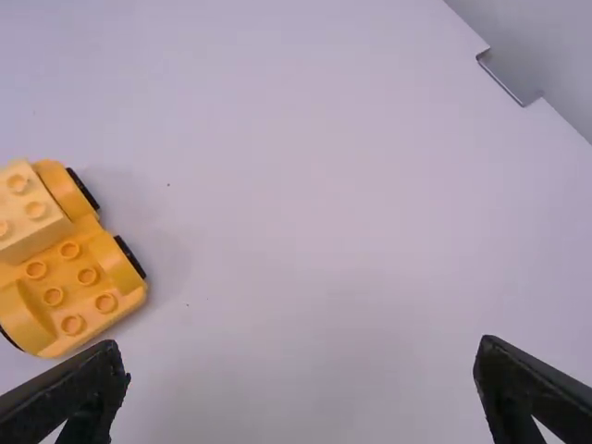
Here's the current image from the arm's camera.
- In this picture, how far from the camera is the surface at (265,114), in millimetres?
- about 256 mm
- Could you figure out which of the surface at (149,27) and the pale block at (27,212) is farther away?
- the surface at (149,27)
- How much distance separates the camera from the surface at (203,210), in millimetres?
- about 219 mm
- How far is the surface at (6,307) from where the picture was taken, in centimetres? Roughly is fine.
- about 15 cm
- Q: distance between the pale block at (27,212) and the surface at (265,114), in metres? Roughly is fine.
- about 0.16 m
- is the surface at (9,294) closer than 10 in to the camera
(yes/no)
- yes
